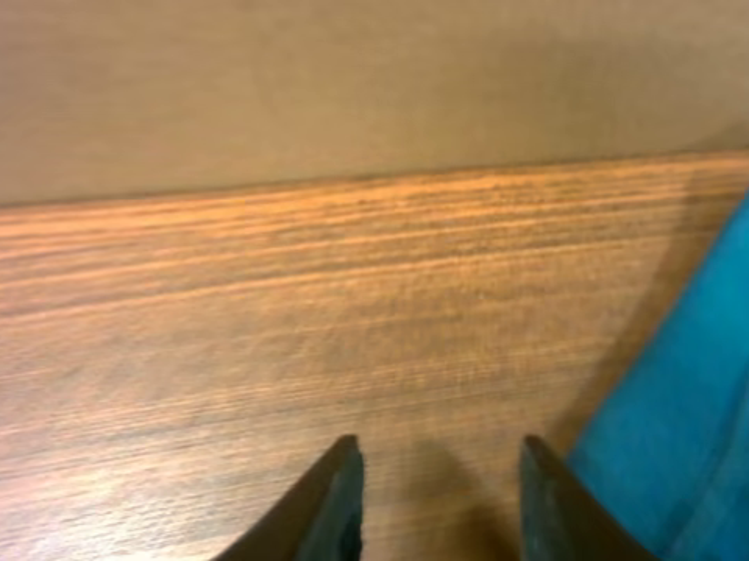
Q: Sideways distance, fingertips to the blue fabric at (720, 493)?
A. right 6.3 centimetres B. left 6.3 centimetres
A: A
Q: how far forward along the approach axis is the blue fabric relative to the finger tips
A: 1.0 centimetres
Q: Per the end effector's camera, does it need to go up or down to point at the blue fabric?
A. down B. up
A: A
